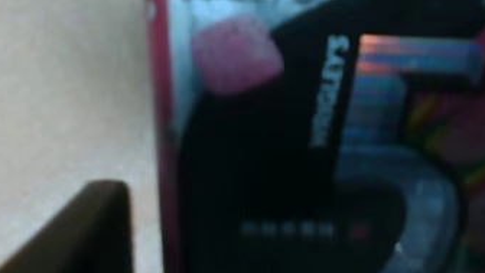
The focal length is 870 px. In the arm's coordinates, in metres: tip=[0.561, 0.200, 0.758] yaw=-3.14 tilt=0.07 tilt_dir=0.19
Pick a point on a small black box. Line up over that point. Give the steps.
Small black box: at (335, 110)
Going straight down, the gripper lands at: (316, 240)
Gap right in the image ≈ 0.003 m
Gap up in the image ≈ 0.029 m
Image right, in the arm's axes = (cos(yaw), sin(yaw)) = (cos(-3.14), sin(-3.14)) = (-1.000, -0.002)
Image up, in the arm's axes = (-sin(yaw), cos(yaw)) = (0.002, -1.000)
Move = gap right × image right + gap up × image up = 0.003 × (-1.000, -0.002) + 0.029 × (0.002, -1.000) = (-0.003, -0.029) m
New position = tip + move = (0.561, 0.200) + (-0.003, -0.029) = (0.558, 0.171) m
Distance to move = √((-0.003)² + (-0.029)²) = 0.029 m
Lined up already (within 0.02 m)? 0.029 ≥ 0.02, so no
